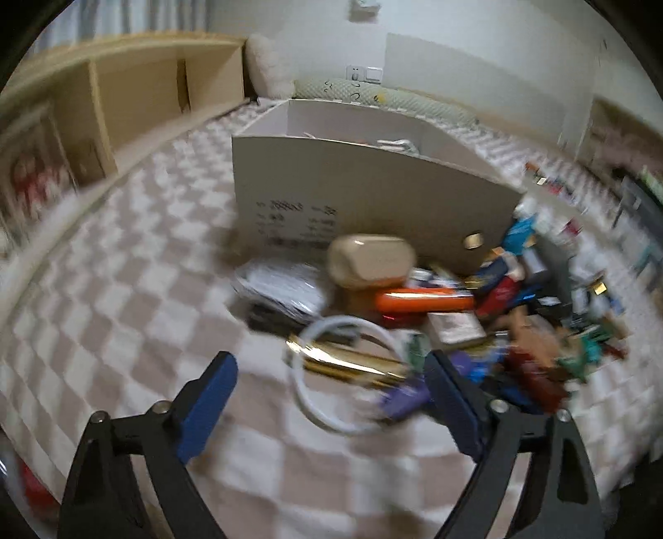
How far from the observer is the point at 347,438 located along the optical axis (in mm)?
132

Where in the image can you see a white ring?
(344, 373)

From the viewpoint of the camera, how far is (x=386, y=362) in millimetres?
167

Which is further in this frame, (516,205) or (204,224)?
(204,224)

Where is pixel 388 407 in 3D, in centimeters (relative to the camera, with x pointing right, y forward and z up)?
(3.6, 13.8, -7.4)

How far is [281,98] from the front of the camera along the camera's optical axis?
785 mm

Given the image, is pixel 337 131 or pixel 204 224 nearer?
pixel 204 224

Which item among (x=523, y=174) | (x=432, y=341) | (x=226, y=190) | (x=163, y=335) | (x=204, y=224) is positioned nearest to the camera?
(x=163, y=335)

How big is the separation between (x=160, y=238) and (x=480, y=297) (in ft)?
1.07

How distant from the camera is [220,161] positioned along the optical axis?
394 mm

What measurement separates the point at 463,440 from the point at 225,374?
0.311 feet

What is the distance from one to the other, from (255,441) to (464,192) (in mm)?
239

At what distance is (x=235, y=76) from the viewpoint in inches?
26.51

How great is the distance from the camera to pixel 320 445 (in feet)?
0.42

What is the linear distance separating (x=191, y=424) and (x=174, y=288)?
162 millimetres

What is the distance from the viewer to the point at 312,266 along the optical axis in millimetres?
211

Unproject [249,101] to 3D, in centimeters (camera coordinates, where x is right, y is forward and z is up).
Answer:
(-32.0, 78.8, 73.2)

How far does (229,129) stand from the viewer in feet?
1.76
